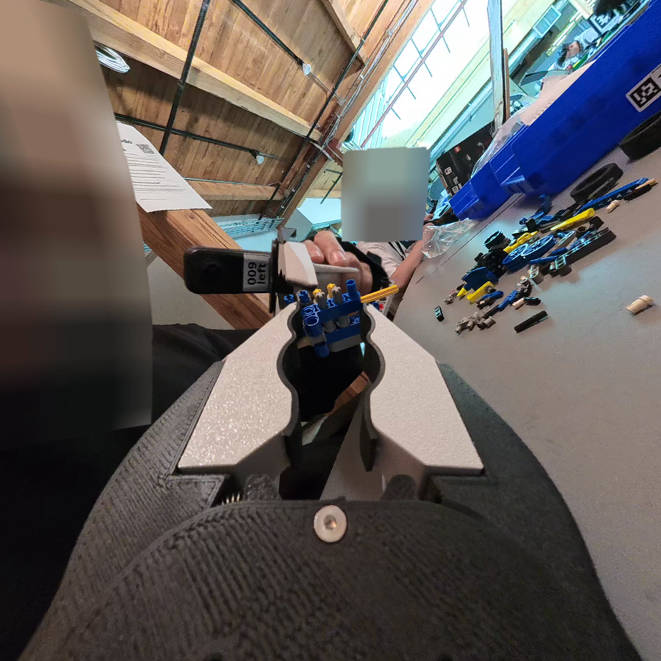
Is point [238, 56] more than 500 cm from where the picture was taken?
no
